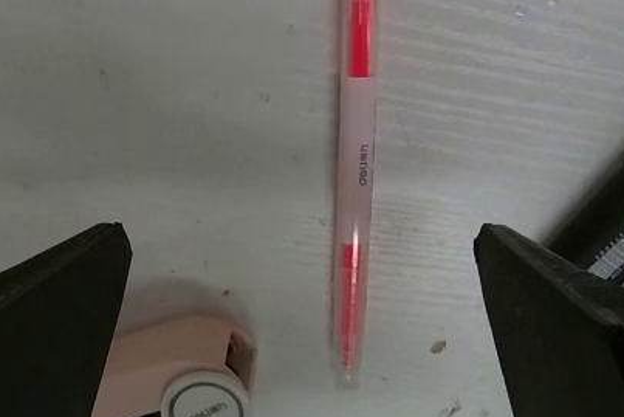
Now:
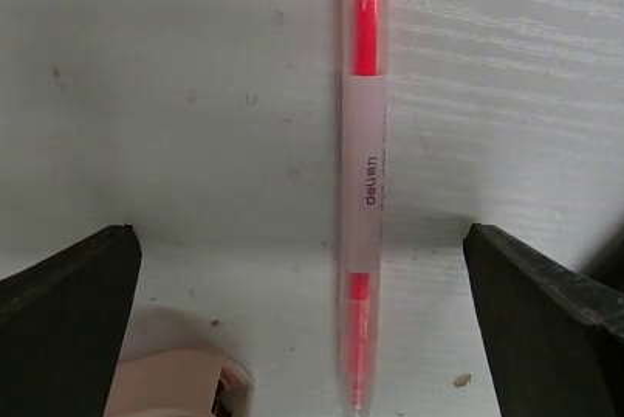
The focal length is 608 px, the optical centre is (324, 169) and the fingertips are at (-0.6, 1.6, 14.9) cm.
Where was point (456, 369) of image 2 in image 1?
[433, 337]
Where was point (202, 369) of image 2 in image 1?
[215, 332]
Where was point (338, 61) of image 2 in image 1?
[337, 65]
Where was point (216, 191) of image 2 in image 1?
[231, 175]
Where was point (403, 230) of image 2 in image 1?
[388, 209]
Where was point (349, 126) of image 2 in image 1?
[345, 119]
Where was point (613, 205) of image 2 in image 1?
[561, 190]
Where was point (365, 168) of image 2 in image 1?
[358, 154]
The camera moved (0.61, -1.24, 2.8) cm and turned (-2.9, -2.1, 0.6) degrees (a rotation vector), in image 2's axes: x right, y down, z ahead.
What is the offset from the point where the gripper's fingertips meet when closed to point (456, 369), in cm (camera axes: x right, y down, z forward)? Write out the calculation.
Same point in image 1: (433, 337)
Lens distortion: small
With the camera's turn undone = (433, 337) rotated by (2.9, 2.1, -0.6) degrees = (456, 304)
Parallax in y = 304 - 369 = -65 px
Pixels from centre = 304 - 169 = 135 px
Depth = (focal length * move down - pixels from centre * move ahead) / parallax = (608 * (-1.24) - 135 * 2.8) / (-65) = (-753.92 - 378) / (-65) = -1131.92 / (-65) = 17.4 cm
Right of the camera = (x - centre x) * depth / focal length = (456 - 324) * 17.4 / 608 = 3.8 cm
Down from the camera = (y - centre y) * depth / focal length = (369 - 169) * 17.4 / 608 = 5.7 cm
Offset = (right, down, depth) - fingertips = (3.8, 5.7, 17.4) - (-0.6, 1.6, 14.9) = (4.4, 4.1, 2.5) cm
Between the fingers? no
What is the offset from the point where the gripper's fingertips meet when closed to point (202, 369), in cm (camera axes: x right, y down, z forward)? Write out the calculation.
Same point in image 1: (215, 332)
Lens distortion: small
With the camera's turn undone = (215, 332) rotated by (2.9, 2.1, -0.6) degrees = (241, 300)
Parallax in y = 300 - 369 = -69 px
Pixels from centre = 300 - 169 = 131 px
Depth = (focal length * move down - pixels from centre * move ahead) / parallax = (608 * (-1.24) - 131 * 2.8) / (-69) = (-753.92 - 366.8) / (-69) = -1120.72 / (-69) = 16.2 cm
Right of the camera = (x - centre x) * depth / focal length = (202 - 324) * 16.2 / 608 = -3.3 cm
Down from the camera = (y - centre y) * depth / focal length = (369 - 169) * 16.2 / 608 = 5.3 cm
Offset = (right, down, depth) - fingertips = (-3.3, 5.3, 16.2) - (-0.6, 1.6, 14.9) = (-2.7, 3.7, 1.3) cm
Between the fingers? no
